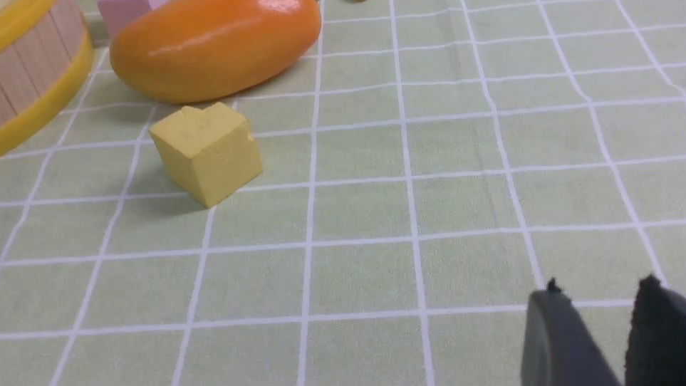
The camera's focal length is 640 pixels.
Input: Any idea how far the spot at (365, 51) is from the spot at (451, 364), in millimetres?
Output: about 223 millimetres
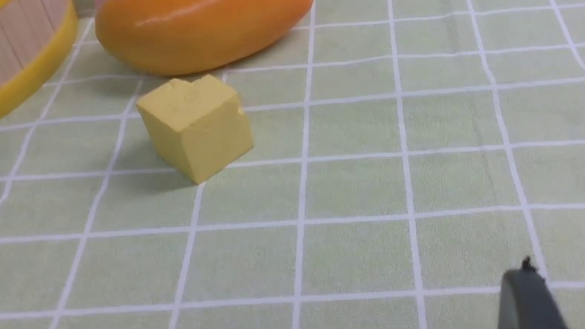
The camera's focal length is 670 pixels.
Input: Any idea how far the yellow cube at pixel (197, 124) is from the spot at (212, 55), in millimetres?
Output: about 80 millimetres
